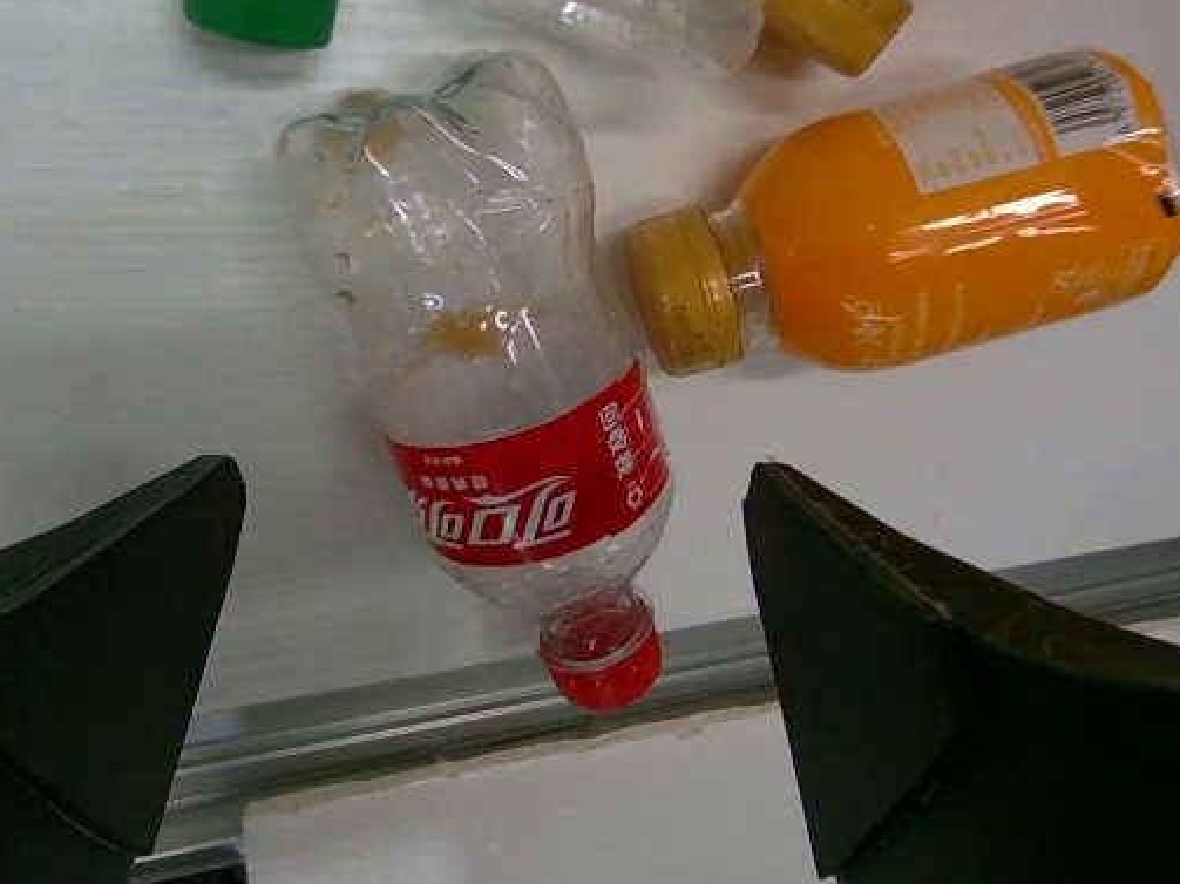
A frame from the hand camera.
pixel of the red-labelled bottle = column 493, row 392
orange bottle (x, y) = column 941, row 216
metal rail visible = 1
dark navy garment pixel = not in view
